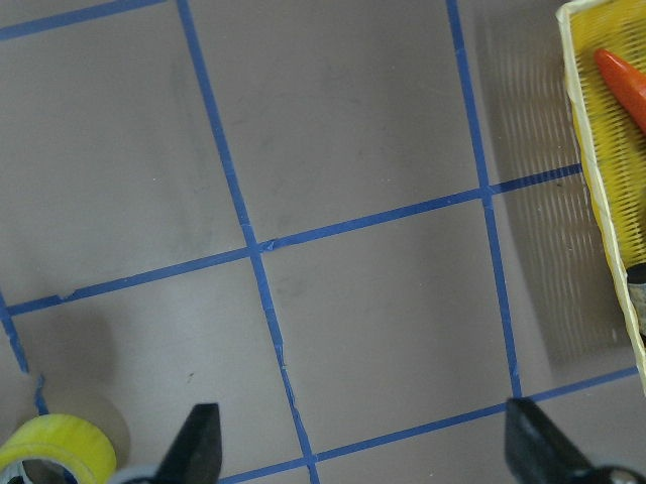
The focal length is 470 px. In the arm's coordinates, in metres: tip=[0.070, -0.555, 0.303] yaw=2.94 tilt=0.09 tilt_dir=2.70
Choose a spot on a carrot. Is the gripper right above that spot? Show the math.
Carrot: pixel (627, 83)
Where the gripper would land: (310, 260)
Error right in the picture ≈ 0.297 m
Error up in the picture ≈ 0.161 m
Picture right, in the arm's axes = (cos(yaw), sin(yaw)) = (cos(2.94), sin(2.94)) = (-0.980, 0.200)
Picture up, in the arm's axes = (-sin(yaw), cos(yaw)) = (-0.200, -0.980)
Move = error right × picture right + error up × picture up = 0.297 × (-0.980, 0.200) + 0.161 × (-0.200, -0.980) = (-0.323, -0.098) m
Goal = tip + move = (0.070, -0.555) + (-0.323, -0.098) = (-0.253, -0.653) m
Distance to move = √((-0.323)² + (-0.098)²) = 0.338 m
Lined up (within 0.02 m)? 0.338 ≥ 0.02, so no
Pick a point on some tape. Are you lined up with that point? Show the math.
Tape: pixel (66, 441)
Where the gripper would land: (310, 260)
Error right in the picture ≈ -0.237 m
Error up in the picture ≈ -0.159 m
Picture right, in the arm's axes = (cos(yaw), sin(yaw)) = (cos(2.94), sin(2.94)) = (-0.980, 0.200)
Picture up, in the arm's axes = (-sin(yaw), cos(yaw)) = (-0.200, -0.980)
Move = error right × picture right + error up × picture up = -0.237 × (-0.980, 0.200) + (-0.159) × (-0.200, -0.980) = (0.264, 0.108) m
Goal = tip + move = (0.070, -0.555) + (0.264, 0.108) = (0.334, -0.447) m
Distance to move = √(0.264² + 0.108²) = 0.285 m
Lined up (within 0.02 m)? 0.285 ≥ 0.02, so no
